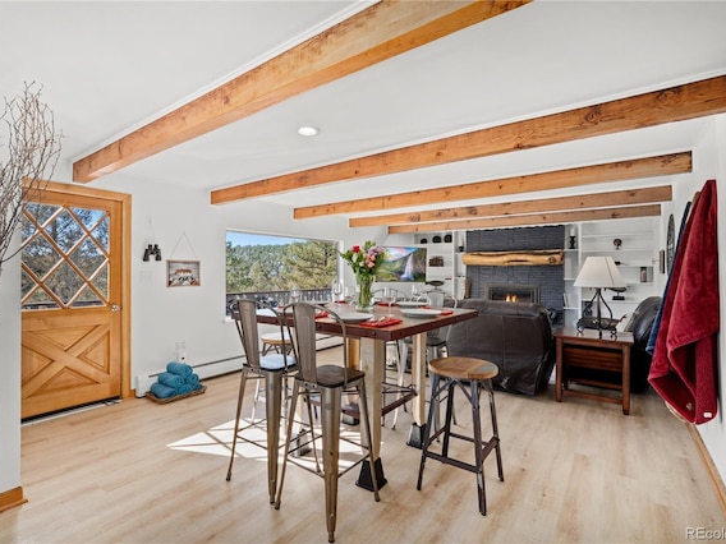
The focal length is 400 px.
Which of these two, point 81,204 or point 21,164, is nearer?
point 21,164

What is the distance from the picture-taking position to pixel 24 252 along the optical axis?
10.8ft

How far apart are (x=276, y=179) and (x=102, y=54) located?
7.67 feet

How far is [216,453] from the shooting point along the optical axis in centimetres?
276

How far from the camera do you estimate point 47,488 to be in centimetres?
231

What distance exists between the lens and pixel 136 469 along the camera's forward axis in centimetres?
253

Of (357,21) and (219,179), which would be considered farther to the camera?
(219,179)

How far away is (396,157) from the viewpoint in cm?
318

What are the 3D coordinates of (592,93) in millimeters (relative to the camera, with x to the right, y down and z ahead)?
(1274, -991, 2219)

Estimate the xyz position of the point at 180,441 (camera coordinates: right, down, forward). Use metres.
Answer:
(-1.36, 1.26, 2.95)

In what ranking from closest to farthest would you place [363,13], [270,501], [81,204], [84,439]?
[363,13], [270,501], [84,439], [81,204]

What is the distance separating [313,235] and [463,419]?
3879mm

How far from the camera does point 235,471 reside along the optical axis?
251 cm

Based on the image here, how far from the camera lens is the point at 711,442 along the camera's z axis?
252 centimetres

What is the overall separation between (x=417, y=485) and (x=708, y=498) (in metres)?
1.59

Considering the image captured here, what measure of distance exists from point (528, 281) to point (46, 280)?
7070 millimetres

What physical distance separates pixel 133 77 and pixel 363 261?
1546 mm

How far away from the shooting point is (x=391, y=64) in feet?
6.22

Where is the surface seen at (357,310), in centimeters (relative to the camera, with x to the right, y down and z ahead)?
(-4, 26, 262)

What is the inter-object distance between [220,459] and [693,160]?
4.26 m

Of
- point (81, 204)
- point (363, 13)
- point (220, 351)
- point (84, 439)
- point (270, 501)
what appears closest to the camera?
point (363, 13)

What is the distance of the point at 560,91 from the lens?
2.18m

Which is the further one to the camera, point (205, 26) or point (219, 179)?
point (219, 179)
